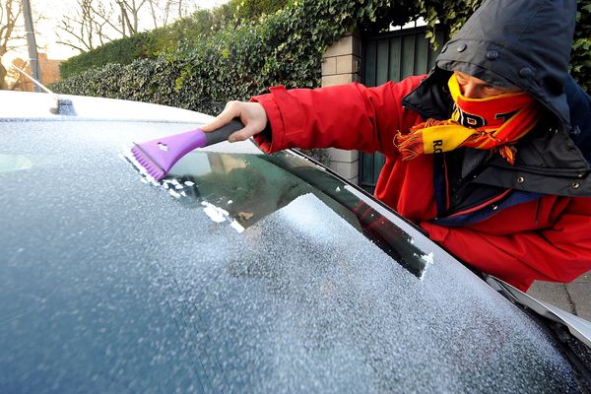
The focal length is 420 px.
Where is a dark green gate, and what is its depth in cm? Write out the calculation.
Pixel: (394, 68)
Edges: (361, 184), (408, 29)
Span in pixels = sqrt((408 - 361)**2 + (184 - 29)**2) = 162 px
True span ~ 182.1 cm
Distance = focal length * true span / span in pixels = 420 * 182.1 / 162 = 472.1 cm
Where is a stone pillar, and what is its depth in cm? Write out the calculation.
Pixel: (344, 74)
Edges: (344, 36), (346, 178)
Span in pixels = sqrt((346 - 344)**2 + (178 - 36)**2) = 142 px
True span ~ 158.5 cm
Distance = focal length * true span / span in pixels = 420 * 158.5 / 142 = 468.8 cm
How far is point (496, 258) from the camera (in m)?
1.747
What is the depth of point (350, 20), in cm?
439.0
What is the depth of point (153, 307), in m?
0.893
